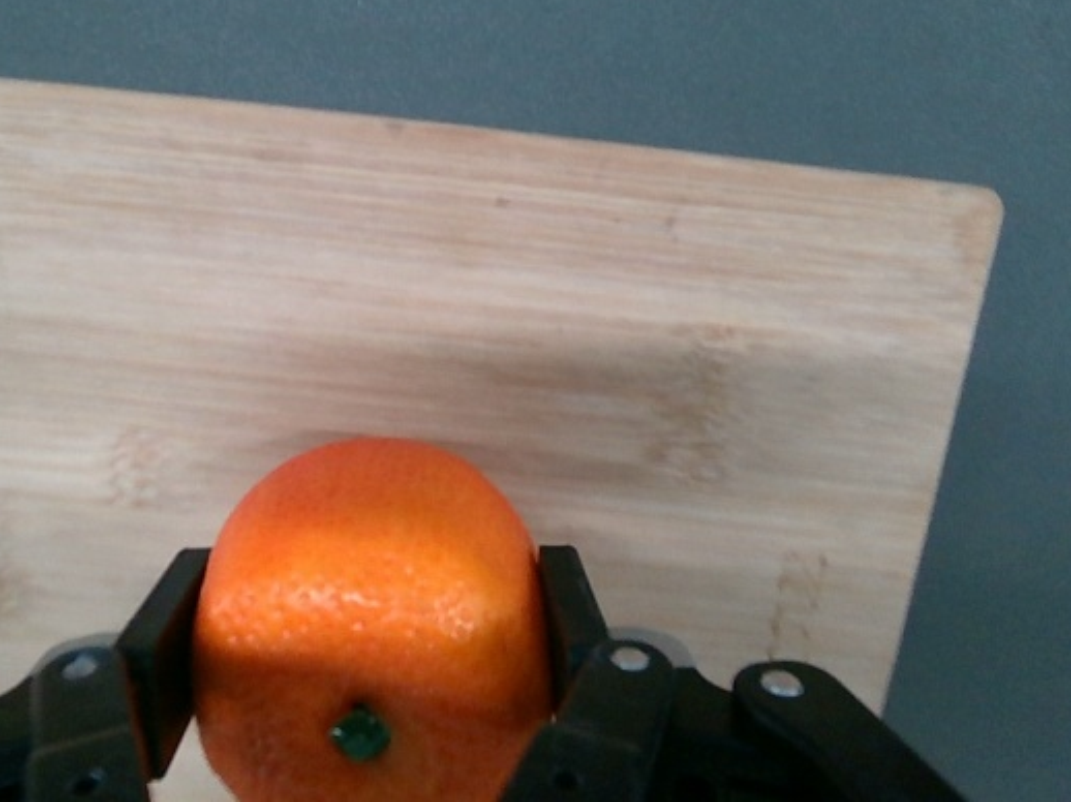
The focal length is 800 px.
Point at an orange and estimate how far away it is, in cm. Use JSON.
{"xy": [371, 641], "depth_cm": 12.0}
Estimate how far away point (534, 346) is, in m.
0.172
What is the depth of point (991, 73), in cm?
17.3
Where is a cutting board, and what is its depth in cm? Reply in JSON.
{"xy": [63, 311], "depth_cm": 17.5}
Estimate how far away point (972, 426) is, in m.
0.186
